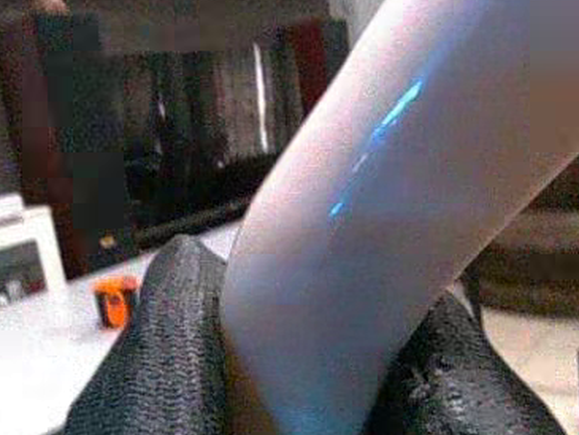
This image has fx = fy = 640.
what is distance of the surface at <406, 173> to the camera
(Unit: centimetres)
6.3 centimetres.
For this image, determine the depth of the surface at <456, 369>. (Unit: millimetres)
66 millimetres.
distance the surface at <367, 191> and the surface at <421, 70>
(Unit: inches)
0.5 inches.
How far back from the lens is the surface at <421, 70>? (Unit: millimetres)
62 millimetres.
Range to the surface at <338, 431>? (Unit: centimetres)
7.1 centimetres.
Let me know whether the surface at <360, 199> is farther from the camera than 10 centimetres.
No.
